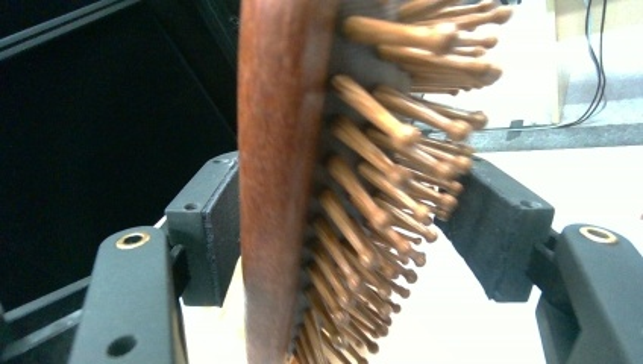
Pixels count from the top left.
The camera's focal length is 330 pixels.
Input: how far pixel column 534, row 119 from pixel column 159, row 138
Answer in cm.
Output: 147 centimeters
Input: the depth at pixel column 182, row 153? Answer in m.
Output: 1.19 meters
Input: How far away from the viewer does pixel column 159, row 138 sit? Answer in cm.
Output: 112 centimeters
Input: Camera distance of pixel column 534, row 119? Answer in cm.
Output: 137 centimeters
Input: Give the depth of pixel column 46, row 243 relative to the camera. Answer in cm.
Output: 93 centimeters
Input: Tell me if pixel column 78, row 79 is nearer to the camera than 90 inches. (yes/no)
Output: yes
